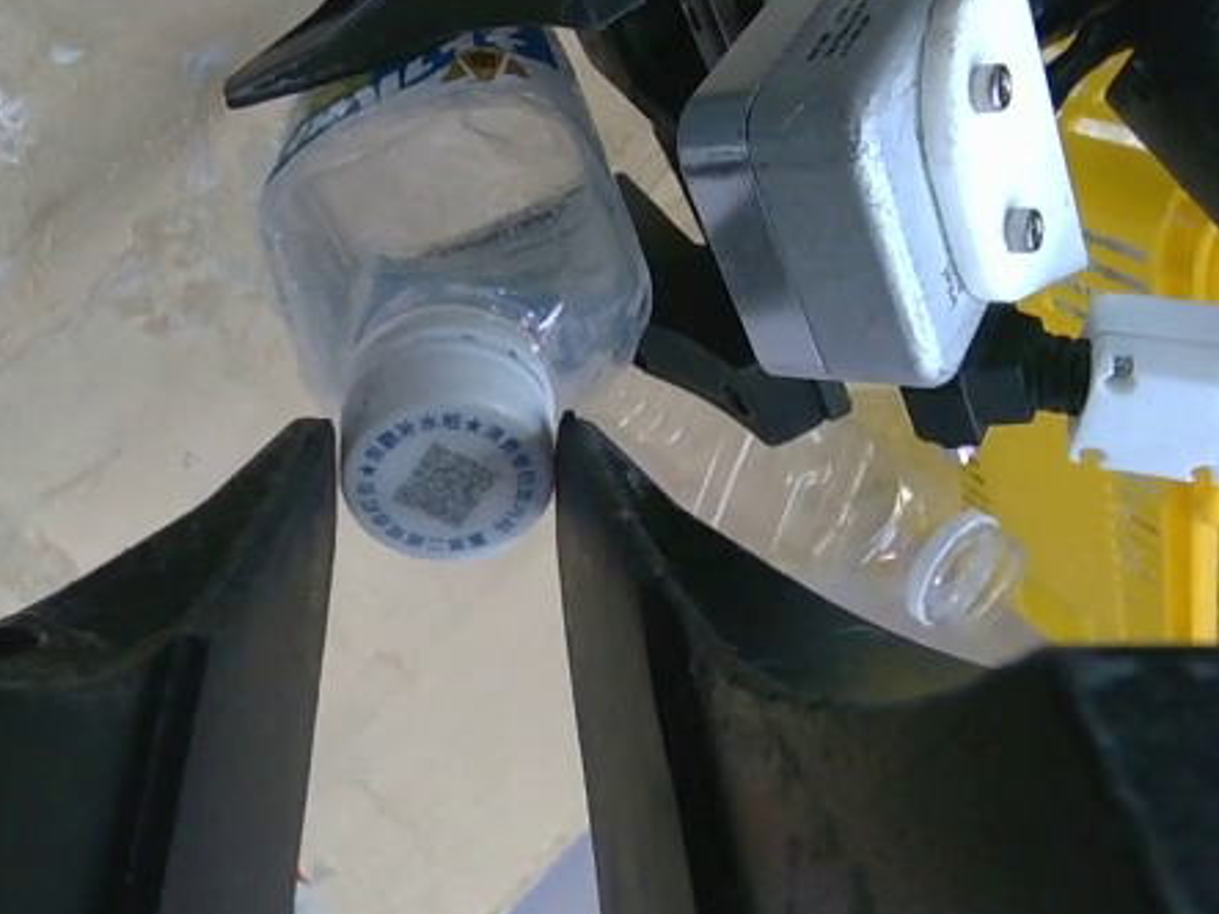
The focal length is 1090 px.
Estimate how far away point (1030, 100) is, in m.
0.130
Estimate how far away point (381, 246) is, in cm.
18.4
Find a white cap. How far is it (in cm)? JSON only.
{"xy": [449, 411], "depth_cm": 14.3}
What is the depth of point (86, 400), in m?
0.403
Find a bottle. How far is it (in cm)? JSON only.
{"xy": [449, 240], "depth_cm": 18.1}
